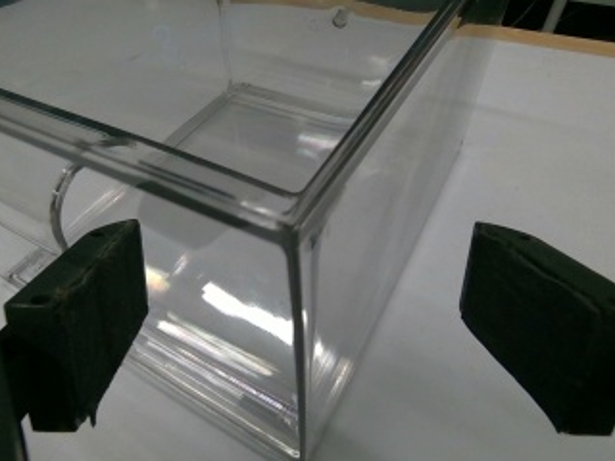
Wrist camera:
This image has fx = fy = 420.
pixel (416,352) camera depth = 159 millimetres.
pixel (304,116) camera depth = 262 millimetres.
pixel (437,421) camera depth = 143 millimetres.
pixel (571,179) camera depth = 225 millimetres.
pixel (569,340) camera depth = 73 millimetres.
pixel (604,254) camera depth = 192 millimetres.
